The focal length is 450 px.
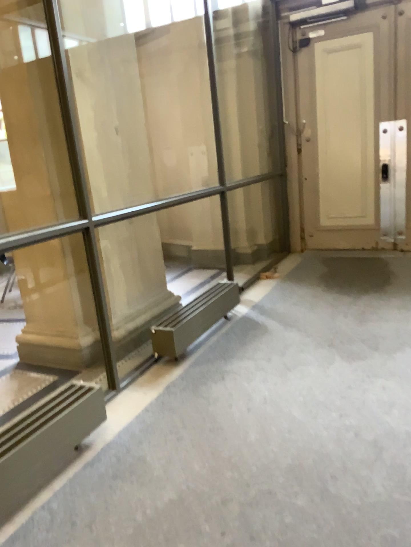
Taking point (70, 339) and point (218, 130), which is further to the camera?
point (218, 130)

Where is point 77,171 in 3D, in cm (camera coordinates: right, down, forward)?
(-82, -64, 287)

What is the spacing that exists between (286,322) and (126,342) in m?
1.37

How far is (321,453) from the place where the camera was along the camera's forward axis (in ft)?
7.17

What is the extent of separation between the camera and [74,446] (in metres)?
2.34

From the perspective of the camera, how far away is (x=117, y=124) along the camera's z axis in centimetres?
356

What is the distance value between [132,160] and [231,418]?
226cm

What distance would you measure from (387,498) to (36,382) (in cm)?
251

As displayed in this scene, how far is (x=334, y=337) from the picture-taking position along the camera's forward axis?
11.4 ft

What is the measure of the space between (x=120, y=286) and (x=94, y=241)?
0.93m

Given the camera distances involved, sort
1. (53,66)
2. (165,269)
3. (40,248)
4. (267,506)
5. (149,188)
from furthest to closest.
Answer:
(165,269), (149,188), (40,248), (53,66), (267,506)

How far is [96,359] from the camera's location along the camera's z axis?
346 cm

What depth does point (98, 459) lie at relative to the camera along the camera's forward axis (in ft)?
7.58

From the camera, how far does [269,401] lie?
267 centimetres

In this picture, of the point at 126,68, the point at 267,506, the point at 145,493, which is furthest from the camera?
the point at 126,68

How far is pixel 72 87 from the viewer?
122 inches

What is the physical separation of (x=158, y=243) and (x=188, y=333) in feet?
3.70

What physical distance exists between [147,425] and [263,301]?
2214mm

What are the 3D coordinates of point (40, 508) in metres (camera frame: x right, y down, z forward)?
(-0.74, 1.06, 2.02)

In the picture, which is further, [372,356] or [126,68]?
[126,68]

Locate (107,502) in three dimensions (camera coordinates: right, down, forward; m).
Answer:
(-0.44, 1.03, 2.01)

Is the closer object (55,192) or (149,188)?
(55,192)

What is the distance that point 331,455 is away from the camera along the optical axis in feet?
7.09
